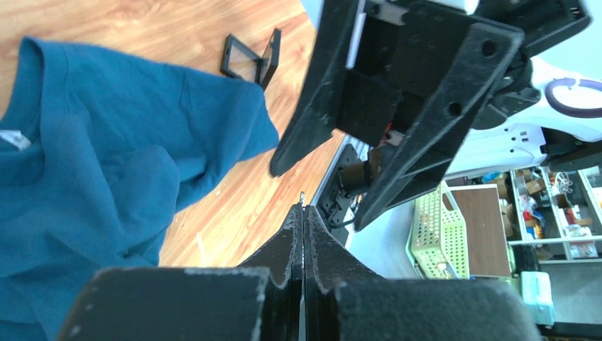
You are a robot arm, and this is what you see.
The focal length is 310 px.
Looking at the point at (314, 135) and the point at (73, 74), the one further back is the point at (73, 74).
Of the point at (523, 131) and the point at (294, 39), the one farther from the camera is the point at (294, 39).
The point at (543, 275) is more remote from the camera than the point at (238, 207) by 311 centimeters.
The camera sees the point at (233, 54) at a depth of 46 centimeters.
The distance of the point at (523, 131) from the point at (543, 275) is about 412 centimeters.
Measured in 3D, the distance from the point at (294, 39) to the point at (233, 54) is 20 centimeters.
